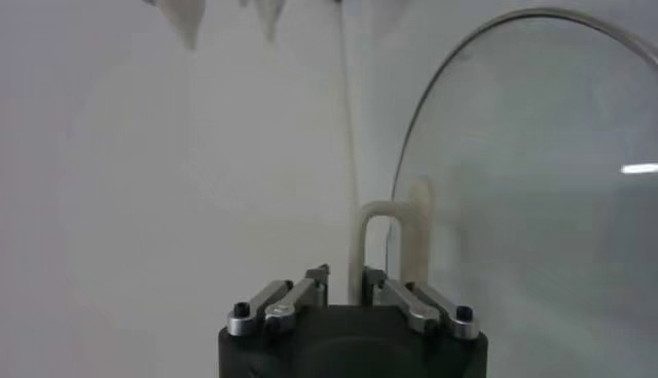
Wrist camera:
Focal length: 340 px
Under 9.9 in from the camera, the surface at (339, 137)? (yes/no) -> No
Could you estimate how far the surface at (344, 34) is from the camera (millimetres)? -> 511
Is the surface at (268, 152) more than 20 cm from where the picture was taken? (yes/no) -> Yes
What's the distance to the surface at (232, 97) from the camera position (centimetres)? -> 51.9
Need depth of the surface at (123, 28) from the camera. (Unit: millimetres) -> 498
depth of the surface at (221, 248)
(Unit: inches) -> 20.4
